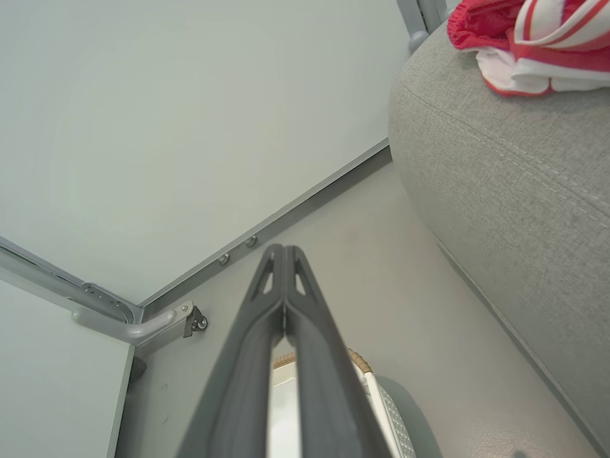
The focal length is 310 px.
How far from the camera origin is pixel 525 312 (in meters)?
0.26

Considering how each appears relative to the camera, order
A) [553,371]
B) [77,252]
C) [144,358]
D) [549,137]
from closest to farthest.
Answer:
[549,137] < [553,371] < [77,252] < [144,358]

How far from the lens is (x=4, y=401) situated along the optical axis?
47.6cm

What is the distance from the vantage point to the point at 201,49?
0.52 m

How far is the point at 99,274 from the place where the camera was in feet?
2.52

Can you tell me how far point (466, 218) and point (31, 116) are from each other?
0.70 m

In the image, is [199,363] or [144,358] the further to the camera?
[144,358]

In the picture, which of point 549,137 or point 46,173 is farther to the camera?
point 46,173

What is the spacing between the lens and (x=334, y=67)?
59.1cm

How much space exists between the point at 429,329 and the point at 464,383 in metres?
0.09

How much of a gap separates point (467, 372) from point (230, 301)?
0.54 m

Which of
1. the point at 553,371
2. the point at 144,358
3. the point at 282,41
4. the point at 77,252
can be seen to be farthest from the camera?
the point at 144,358

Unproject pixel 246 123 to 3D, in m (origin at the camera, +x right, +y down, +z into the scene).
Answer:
(-0.118, -0.211, 0.617)

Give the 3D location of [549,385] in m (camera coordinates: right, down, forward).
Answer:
(0.292, 0.187, 0.390)

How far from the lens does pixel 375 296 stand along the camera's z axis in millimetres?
584

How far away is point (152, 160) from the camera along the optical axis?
616 mm

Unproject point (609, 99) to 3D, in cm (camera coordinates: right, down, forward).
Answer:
(17.1, -7.3, 18.3)

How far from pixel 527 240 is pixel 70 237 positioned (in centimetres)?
84.2

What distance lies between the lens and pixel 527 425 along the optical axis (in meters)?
0.38

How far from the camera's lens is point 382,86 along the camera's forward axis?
0.64 metres

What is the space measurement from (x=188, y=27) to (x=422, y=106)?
414 millimetres

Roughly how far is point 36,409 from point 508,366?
30.69 inches
